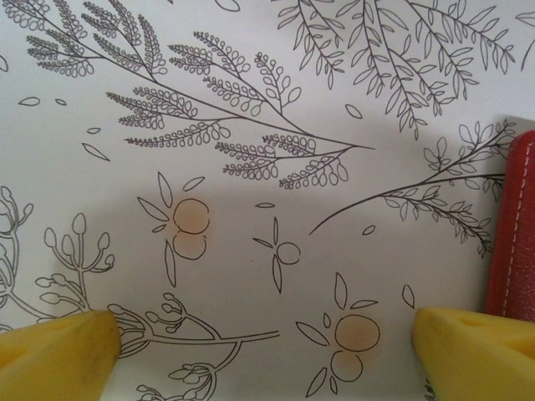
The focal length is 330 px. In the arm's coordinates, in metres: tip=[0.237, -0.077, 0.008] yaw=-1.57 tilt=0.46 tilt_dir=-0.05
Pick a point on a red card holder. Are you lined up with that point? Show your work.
Red card holder: at (512, 283)
Spot straight below the gripper: (276, 320)
Gap right in the image ~ 0.063 m
Gap up in the image ~ 0.011 m
Image right, in the arm's axes = (cos(yaw), sin(yaw)) = (cos(-1.57), sin(-1.57)) = (0.001, -1.000)
Image up, in the arm's axes = (-sin(yaw), cos(yaw)) = (1.000, 0.001)
Move = gap right * image right + gap up * image up = 0.063 * (0.001, -1.000) + 0.011 * (1.000, 0.001) = (0.011, -0.063) m
Target = tip + move = (0.237, -0.077) + (0.011, -0.063) = (0.248, -0.140) m
Distance to move = sqrt(0.011**2 + (-0.063)**2) = 0.064 m
Lined up (within 0.02 m)? 0.064 >= 0.02, so no
